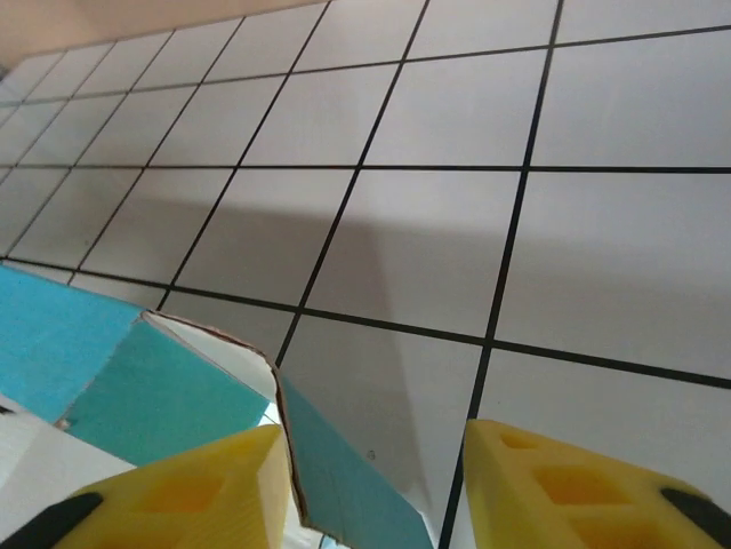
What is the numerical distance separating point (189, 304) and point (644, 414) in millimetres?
237

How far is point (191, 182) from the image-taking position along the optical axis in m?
0.336

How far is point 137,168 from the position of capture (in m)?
0.374

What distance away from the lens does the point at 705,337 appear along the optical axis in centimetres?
17.0

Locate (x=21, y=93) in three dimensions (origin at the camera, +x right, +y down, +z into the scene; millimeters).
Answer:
(-431, -233, 560)

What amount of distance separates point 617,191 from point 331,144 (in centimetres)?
17.5

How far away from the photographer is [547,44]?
280 mm

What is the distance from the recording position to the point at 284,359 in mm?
229

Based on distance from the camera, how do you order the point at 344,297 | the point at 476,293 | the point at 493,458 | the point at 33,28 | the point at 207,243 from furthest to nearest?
1. the point at 33,28
2. the point at 207,243
3. the point at 344,297
4. the point at 476,293
5. the point at 493,458

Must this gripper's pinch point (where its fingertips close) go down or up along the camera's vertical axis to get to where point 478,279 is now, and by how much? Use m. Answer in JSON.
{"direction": "up", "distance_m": 0.034}

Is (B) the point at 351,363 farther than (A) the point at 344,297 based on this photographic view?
No

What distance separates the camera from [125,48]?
516 millimetres

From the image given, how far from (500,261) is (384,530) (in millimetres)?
134

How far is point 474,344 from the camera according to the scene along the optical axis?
199 mm

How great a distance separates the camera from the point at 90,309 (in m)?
0.100

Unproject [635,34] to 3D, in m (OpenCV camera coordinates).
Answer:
(0.157, -0.142, 0.260)

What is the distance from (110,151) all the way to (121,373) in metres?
0.386

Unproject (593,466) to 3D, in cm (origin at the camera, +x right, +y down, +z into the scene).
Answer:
(3.5, 2.9, 6.9)

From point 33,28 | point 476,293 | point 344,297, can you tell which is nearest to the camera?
point 476,293

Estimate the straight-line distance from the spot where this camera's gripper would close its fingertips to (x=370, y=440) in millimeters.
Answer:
106

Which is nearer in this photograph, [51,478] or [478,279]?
[478,279]

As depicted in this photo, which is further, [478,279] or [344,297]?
[344,297]

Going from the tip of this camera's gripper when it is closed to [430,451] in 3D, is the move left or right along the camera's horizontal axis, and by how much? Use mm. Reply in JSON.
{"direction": "right", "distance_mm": 24}

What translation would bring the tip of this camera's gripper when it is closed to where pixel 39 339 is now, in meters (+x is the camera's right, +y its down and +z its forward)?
(-0.075, -0.021, 0.006)

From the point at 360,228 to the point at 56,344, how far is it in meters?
0.177

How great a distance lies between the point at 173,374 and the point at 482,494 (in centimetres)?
6.7

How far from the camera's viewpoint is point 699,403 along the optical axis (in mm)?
160
